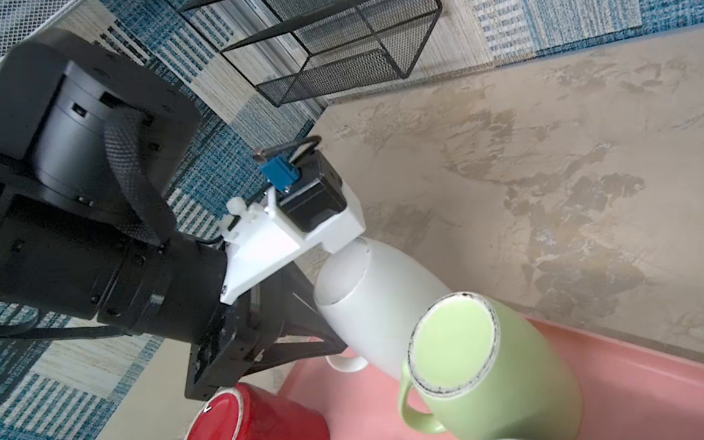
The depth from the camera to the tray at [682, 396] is 20.3 centimeters.
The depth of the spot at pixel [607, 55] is 41.6 centimeters.
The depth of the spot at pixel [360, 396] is 37.2 centimeters.
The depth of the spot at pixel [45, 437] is 70.4 centimeters.
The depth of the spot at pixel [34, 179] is 21.5 centimeters.
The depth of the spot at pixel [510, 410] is 19.6 centimeters.
